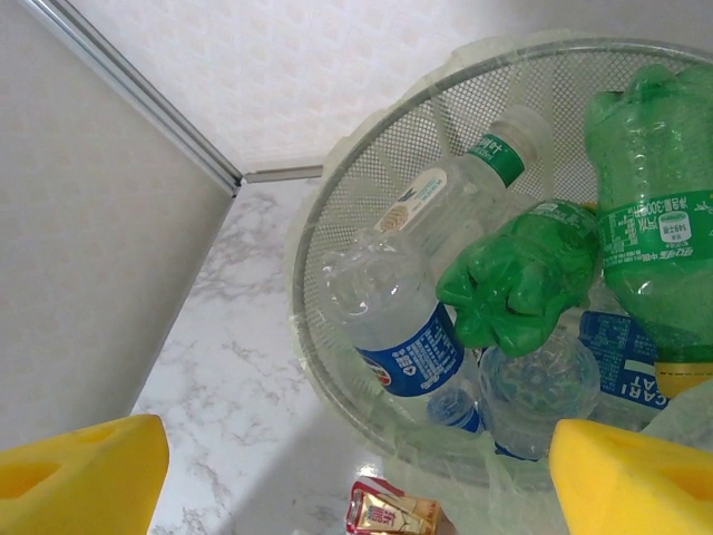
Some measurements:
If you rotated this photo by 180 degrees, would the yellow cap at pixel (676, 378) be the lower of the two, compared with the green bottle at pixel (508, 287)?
no
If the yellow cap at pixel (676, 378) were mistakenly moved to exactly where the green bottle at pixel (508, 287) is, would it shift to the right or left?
left
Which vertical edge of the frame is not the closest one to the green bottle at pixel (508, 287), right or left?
left
